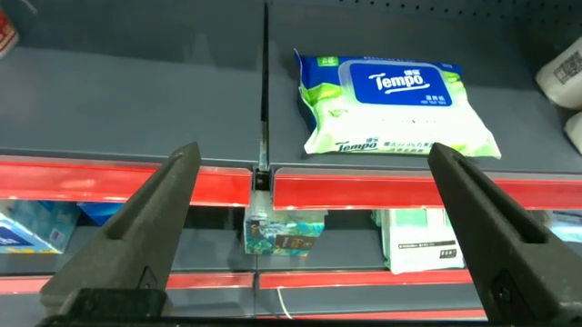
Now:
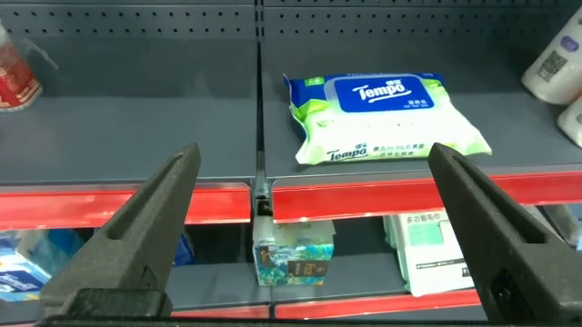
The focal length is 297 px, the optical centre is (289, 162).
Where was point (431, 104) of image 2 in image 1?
[449, 102]
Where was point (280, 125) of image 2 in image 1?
[286, 104]
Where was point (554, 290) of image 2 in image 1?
on the gripper
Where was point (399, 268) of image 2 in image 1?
[382, 246]
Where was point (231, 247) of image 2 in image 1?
[219, 213]
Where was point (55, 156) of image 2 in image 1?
[39, 120]
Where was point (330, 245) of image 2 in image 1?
[321, 224]
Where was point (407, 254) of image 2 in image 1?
[392, 234]
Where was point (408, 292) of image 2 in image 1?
[387, 269]
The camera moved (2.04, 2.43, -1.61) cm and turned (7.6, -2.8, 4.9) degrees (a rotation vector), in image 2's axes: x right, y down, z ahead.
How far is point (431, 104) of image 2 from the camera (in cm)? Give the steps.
In image 1: (449, 102)
Lens distortion: small
Corrected for the turn = (449, 102) rotated by (-7.6, 2.8, -4.9) degrees = (460, 127)
Disparity in x = 460 − 431 = 29 px
Pixels from centre = 460 − 289 = 171 px
Depth = (focal length × move right − pixels from centre × move ahead) ÷ disparity = (297 × 2.04 − 171 × (-1.61)) ÷ 29 = (605.88 − (-275.31)) ÷ 29 = 881.19 ÷ 29 = 30.4 cm
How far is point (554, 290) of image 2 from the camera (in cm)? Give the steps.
In image 1: it moves with the camera, so can't triangulate
Depth by eye ≈ 6.2 cm
